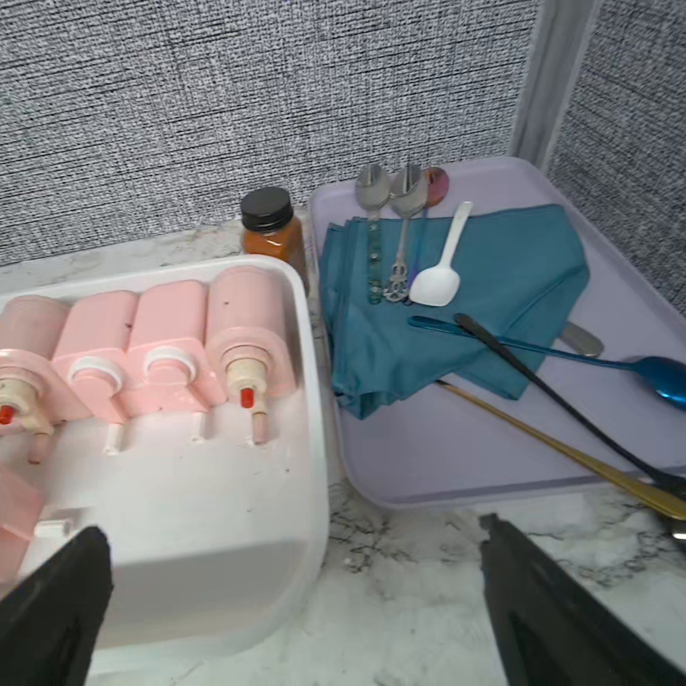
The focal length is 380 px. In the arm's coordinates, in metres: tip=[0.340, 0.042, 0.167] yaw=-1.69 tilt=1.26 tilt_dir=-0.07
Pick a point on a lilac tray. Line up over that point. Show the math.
Lilac tray: at (531, 474)
Going straight down, the gripper lands at: (339, 658)
Gap right in the picture ≈ 0.131 m
Gap up in the picture ≈ 0.085 m
Picture right, in the arm's axes = (cos(yaw), sin(yaw)) = (cos(-1.69), sin(-1.69)) = (-0.119, -0.993)
Picture up, in the arm's axes = (-sin(yaw), cos(yaw)) = (0.993, -0.119)
Move = gap right × picture right + gap up × picture up = 0.131 × (-0.119, -0.993) + 0.085 × (0.993, -0.119) = (0.069, -0.140) m
Goal = tip + move = (0.340, 0.042) + (0.069, -0.140) = (0.409, -0.098) m
Length of the move = √(0.069² + (-0.140)²) = 0.156 m
Lined up before the move (within 0.02 m)? 0.156 ≥ 0.02, so no
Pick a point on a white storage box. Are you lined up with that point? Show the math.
White storage box: at (174, 606)
Going straight down, the gripper lands at: (339, 658)
Gap right in the picture ≈ -0.096 m
Gap up in the picture ≈ 0.025 m
Picture right, in the arm's axes = (cos(yaw), sin(yaw)) = (cos(-1.69), sin(-1.69)) = (-0.119, -0.993)
Picture up, in the arm's axes = (-sin(yaw), cos(yaw)) = (0.993, -0.119)
Move = gap right × picture right + gap up × picture up = -0.096 × (-0.119, -0.993) + 0.025 × (0.993, -0.119) = (0.036, 0.092) m
Goal = tip + move = (0.340, 0.042) + (0.036, 0.092) = (0.376, 0.134) m
Length of the move = √(0.036² + 0.092²) = 0.099 m
Lined up (within 0.02 m)? 0.099 ≥ 0.02, so no
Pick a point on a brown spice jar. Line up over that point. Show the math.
Brown spice jar: at (272, 231)
Going straight down, the gripper lands at: (339, 658)
Gap right in the picture ≈ -0.028 m
Gap up in the picture ≈ 0.241 m
Picture right, in the arm's axes = (cos(yaw), sin(yaw)) = (cos(-1.69), sin(-1.69)) = (-0.119, -0.993)
Picture up, in the arm's axes = (-sin(yaw), cos(yaw)) = (0.993, -0.119)
Move = gap right × picture right + gap up × picture up = -0.028 × (-0.119, -0.993) + 0.241 × (0.993, -0.119) = (0.243, -0.001) m
Goal = tip + move = (0.340, 0.042) + (0.243, -0.001) = (0.583, 0.041) m
Length of the move = √(0.243² + (-0.001)²) = 0.243 m
Lined up before the move (within 0.02 m)? 0.243 ≥ 0.02, so no
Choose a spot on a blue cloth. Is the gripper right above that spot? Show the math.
Blue cloth: at (501, 286)
Going straight down, the gripper lands at: (339, 658)
Gap right in the picture ≈ 0.165 m
Gap up in the picture ≈ 0.239 m
Picture right, in the arm's axes = (cos(yaw), sin(yaw)) = (cos(-1.69), sin(-1.69)) = (-0.119, -0.993)
Picture up, in the arm's axes = (-sin(yaw), cos(yaw)) = (0.993, -0.119)
Move = gap right × picture right + gap up × picture up = 0.165 × (-0.119, -0.993) + 0.239 × (0.993, -0.119) = (0.218, -0.192) m
Goal = tip + move = (0.340, 0.042) + (0.218, -0.192) = (0.558, -0.150) m
Length of the move = √(0.218² + (-0.192)²) = 0.290 m
Lined up (within 0.02 m)? 0.290 ≥ 0.02, so no
